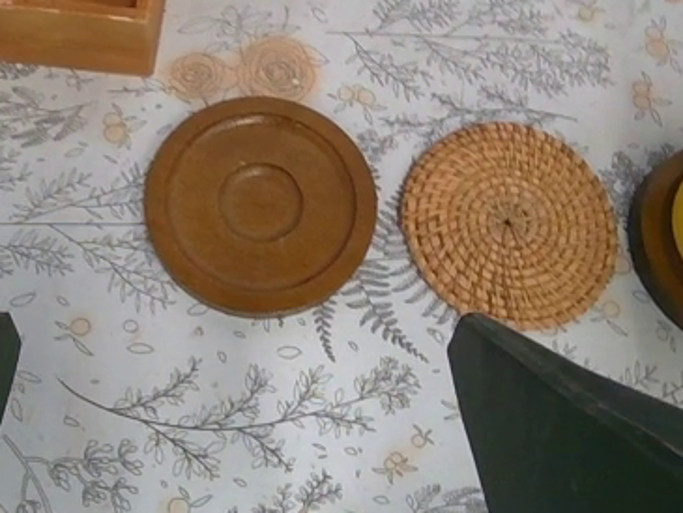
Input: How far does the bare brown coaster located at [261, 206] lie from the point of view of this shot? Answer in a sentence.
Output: I'd estimate 34.1cm.
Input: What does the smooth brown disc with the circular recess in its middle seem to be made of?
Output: It seems to be made of wood.
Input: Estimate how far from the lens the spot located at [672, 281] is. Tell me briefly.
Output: About 36.2cm.
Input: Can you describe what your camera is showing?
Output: A smooth round brown coaster and a round woven mat lie side by side on a white surface with a floral and leaf print, with part of a wooden box at the top left, part of a dark round object with something yellow at the right edge, and dark gripper fingers at the lower edges.
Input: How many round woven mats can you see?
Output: I can see one round woven mat.
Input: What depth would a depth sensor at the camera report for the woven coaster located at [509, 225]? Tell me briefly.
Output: Depth: 36.4cm.
